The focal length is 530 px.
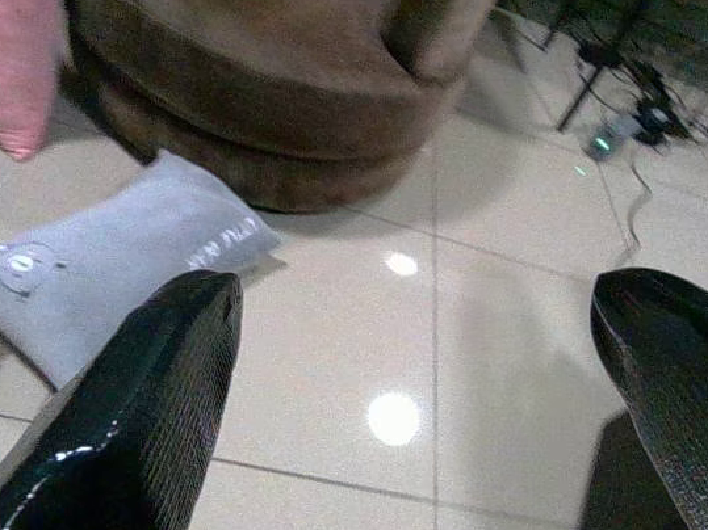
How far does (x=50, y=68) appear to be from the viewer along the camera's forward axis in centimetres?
91.2

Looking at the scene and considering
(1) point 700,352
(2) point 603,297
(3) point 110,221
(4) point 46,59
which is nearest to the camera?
(1) point 700,352

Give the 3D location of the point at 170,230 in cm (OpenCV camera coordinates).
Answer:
(-26.8, -5.2, 79.5)

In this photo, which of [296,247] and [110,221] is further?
[296,247]

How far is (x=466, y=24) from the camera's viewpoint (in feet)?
2.853

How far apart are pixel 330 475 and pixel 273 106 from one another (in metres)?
0.559

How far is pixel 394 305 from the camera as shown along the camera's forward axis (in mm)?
1011

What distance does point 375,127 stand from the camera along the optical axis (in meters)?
0.888

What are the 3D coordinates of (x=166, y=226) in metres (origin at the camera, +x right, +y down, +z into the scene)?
(-0.274, -0.057, 0.794)

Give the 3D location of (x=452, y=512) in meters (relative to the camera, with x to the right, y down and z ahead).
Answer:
(0.149, 0.373, 0.816)

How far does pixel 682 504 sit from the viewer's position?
8.1 centimetres

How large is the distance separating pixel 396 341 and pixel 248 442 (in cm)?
30.8

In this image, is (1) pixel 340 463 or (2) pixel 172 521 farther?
(1) pixel 340 463

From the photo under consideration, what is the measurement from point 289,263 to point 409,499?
449 mm

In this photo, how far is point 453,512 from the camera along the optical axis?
817 millimetres

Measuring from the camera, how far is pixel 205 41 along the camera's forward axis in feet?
2.526

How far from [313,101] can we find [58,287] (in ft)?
1.428

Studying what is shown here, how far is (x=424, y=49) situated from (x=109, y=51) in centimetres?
50.7

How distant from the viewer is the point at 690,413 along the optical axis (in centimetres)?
7.2

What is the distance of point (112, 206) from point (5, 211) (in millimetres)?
238

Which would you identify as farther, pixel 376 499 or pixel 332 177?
pixel 332 177

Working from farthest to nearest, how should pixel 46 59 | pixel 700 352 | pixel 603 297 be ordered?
pixel 46 59 → pixel 603 297 → pixel 700 352

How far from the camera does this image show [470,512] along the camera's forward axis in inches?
32.45
